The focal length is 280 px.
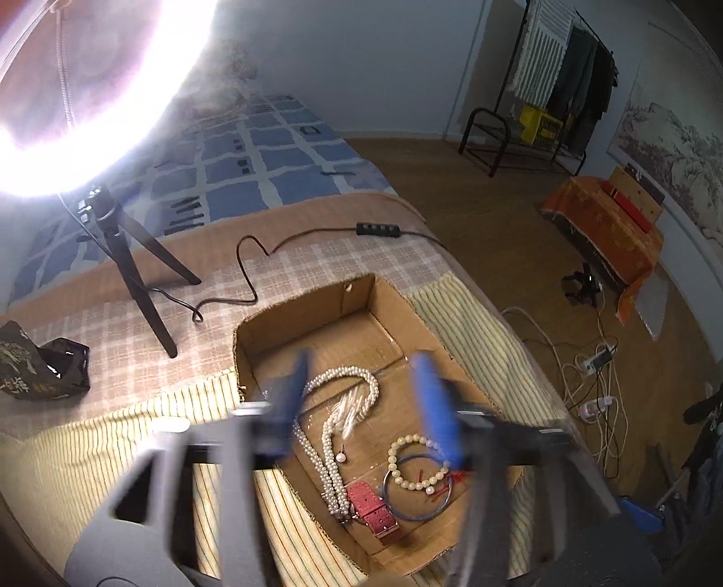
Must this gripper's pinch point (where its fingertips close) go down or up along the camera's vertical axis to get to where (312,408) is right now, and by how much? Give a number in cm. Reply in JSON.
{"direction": "down", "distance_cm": 8.7}

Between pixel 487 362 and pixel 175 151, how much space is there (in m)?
0.92

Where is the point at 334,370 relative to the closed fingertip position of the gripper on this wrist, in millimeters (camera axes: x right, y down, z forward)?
(-28, 52, 142)

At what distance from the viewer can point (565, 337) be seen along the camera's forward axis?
776 millimetres

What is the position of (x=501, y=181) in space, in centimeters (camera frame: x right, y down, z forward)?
(88.1, -65.2, 151.4)

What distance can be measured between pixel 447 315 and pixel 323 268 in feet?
0.58

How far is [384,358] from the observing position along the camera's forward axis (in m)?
0.30

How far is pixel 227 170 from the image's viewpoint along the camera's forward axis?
56.3 cm

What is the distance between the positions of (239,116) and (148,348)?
0.92 m

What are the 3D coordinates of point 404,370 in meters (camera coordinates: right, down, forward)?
(0.046, 0.094, 0.293)

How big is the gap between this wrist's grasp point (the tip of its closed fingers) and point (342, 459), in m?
0.16

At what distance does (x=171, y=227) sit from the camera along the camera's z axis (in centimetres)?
41.6

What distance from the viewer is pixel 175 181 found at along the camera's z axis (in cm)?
52.2

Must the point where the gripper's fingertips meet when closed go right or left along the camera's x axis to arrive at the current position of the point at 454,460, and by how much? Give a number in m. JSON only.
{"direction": "right", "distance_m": 0.028}

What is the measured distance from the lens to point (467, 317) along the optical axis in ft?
1.14

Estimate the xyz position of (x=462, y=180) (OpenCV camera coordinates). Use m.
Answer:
(0.565, -0.584, 1.411)

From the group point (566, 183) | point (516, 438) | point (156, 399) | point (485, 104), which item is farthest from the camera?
point (485, 104)

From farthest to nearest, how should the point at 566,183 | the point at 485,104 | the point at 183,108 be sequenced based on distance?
the point at 485,104 → the point at 566,183 → the point at 183,108

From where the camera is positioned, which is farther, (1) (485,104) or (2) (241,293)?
(1) (485,104)

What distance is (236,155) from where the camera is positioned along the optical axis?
2.035ft

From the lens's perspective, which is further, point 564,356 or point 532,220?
point 532,220

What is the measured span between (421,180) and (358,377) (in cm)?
125.4

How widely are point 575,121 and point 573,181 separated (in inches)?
42.47

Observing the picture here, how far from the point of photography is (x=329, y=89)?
126.7cm

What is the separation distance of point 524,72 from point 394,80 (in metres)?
0.82

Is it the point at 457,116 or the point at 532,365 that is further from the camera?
the point at 457,116

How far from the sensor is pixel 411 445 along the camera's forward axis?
23.8 cm
